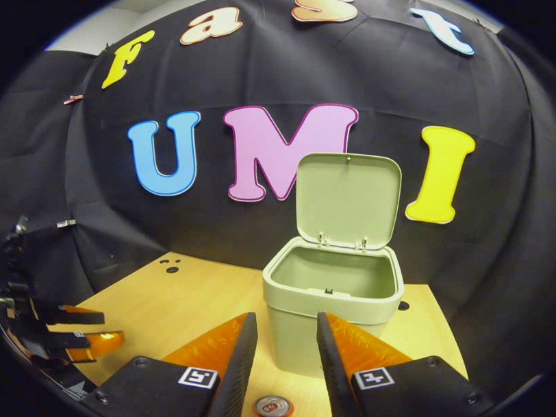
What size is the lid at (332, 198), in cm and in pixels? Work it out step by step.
Real span ≈ 18.7 cm
Opposite edges: (296, 196), (398, 204)
Apparent span = √((398 − 296)² + (204 − 196)²) = 102 px
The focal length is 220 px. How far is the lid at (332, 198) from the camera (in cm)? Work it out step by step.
Depth = focal length × real span ÷ apparent span = 220 × 18.7 ÷ 102 = 40.3 cm
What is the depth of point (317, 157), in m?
0.372
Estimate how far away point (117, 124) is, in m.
0.554
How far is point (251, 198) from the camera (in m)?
0.610
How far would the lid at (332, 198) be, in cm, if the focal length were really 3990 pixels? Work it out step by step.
Depth = focal length × real span ÷ apparent span = 3990 × 18.7 ÷ 102 = 731.5 cm
